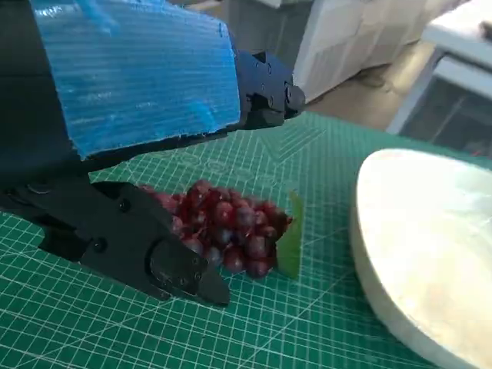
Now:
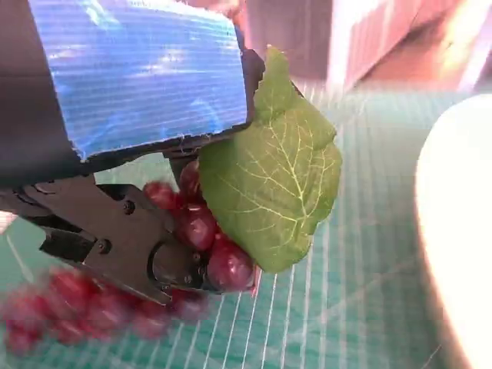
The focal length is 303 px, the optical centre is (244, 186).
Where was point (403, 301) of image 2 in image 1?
[331, 255]
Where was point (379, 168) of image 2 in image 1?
[327, 181]
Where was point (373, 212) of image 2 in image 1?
[320, 206]
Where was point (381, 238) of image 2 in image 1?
[323, 221]
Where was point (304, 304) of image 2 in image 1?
hidden
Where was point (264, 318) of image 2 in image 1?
hidden
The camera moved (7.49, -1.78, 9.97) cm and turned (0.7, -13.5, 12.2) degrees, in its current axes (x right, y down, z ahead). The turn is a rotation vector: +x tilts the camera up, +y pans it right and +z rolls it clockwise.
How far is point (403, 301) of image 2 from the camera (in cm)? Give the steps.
In image 1: (331, 255)
Lens distortion: small
Corrected for the turn = (331, 255) rotated by (-0.7, 13.5, -12.2) degrees = (431, 236)
Shift in y = 236 − 301 = -65 px
Pixels from centre = 236 − 186 = 50 px
Depth = (focal length × move down − pixels from centre × move ahead) / shift = (303 × (-1.78) − 50 × 9.97) / (-65) = (-539.34 − 498.5) / (-65) = -1037.84 / (-65) = 16.0 cm
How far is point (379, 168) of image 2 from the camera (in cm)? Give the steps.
In image 1: (327, 181)
Lens distortion: small
Corrected for the turn = (327, 181) rotated by (-0.7, 13.5, -12.2) degrees = (407, 157)
Shift in x = 407 − 379 = 28 px
Pixels from centre = 407 − 244 = 163 px
Depth = (focal length × move right − pixels from centre × move ahead) / shift = (303 × 7.49 − 163 × 9.97) / 28 = (2269.47 − 1625.11) / 28 = 644.36 / 28 = 23.0 cm
